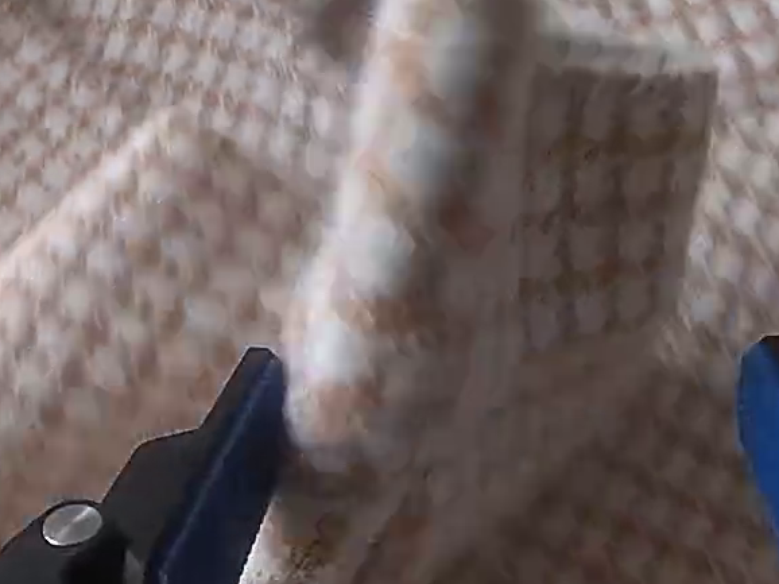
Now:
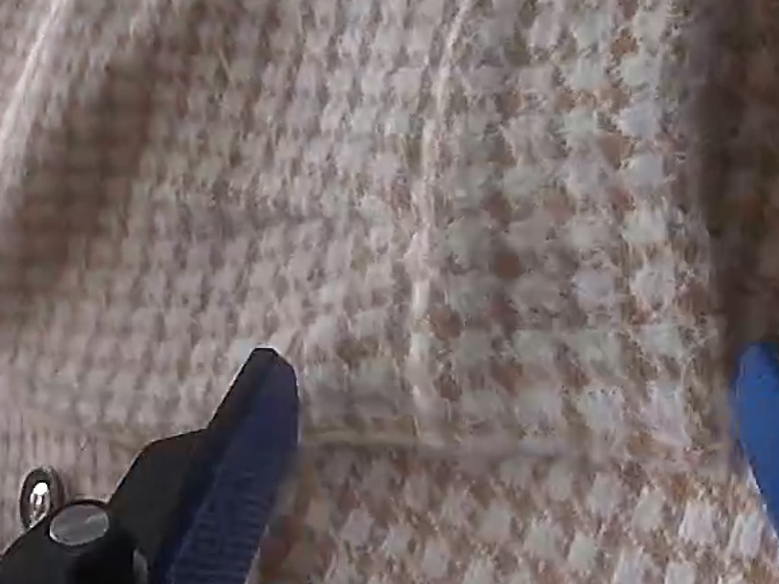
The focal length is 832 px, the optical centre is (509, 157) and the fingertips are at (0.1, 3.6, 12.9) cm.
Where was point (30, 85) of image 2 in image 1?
[64, 285]
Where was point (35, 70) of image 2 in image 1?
[77, 267]
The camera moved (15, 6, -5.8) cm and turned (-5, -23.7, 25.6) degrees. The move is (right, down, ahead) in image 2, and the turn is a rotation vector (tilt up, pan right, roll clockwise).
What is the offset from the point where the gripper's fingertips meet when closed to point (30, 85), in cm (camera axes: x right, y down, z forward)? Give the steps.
Same point in image 1: (64, 285)
Lens distortion: too large to triangulate
Depth ≈ 25.0 cm
Right of the camera ≈ -16.4 cm
Down from the camera ≈ -2.4 cm
From the fingertips = (right, down, depth) - fingertips = (-16.4, -2.4, 25.0) - (0.1, 3.6, 12.9) = (-16.5, -6.0, 12.1) cm
Between the fingers? no
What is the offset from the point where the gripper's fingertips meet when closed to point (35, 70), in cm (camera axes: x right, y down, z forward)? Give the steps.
Same point in image 1: (77, 267)
Lens distortion: too large to triangulate
Depth ≈ 25.1 cm
Right of the camera ≈ -16.3 cm
Down from the camera ≈ -3.0 cm
From the fingertips = (right, down, depth) - fingertips = (-16.3, -3.0, 25.1) - (0.1, 3.6, 12.9) = (-16.4, -6.6, 12.2) cm
Between the fingers? no
